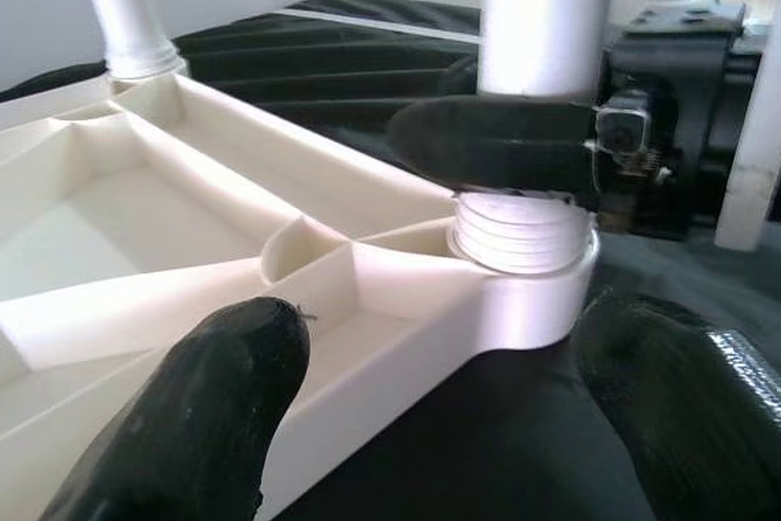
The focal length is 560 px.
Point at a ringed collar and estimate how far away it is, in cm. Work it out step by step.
Pixel: (524, 227)
Opposite edges: (451, 229), (587, 240)
Apparent size = sqrt((587 - 451)**2 + (240 - 229)**2) = 136 px
Real size ~ 4.8 cm
Distance from the camera = focal length * real size / apparent size = 560 * 4.8 / 136 = 19.8 cm
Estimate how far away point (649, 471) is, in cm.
7.8
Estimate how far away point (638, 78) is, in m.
0.137
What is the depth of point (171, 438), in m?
0.061
